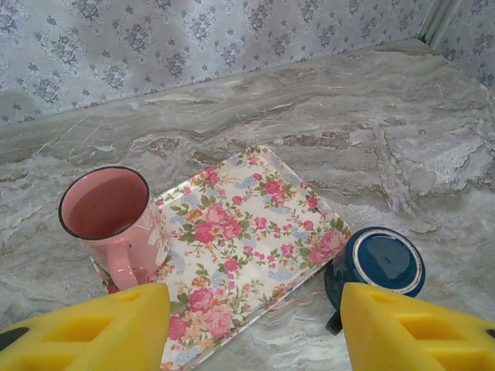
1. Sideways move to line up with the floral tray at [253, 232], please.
0.002 metres to the left
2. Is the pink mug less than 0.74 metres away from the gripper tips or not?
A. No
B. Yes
B. Yes
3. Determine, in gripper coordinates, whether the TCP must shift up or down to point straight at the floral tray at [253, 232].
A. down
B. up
A. down
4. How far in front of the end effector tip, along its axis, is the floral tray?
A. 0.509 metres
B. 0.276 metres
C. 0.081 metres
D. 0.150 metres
B. 0.276 metres
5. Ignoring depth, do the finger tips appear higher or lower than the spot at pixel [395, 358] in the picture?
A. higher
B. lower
A. higher
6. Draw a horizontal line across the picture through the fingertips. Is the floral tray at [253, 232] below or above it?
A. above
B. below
A. above
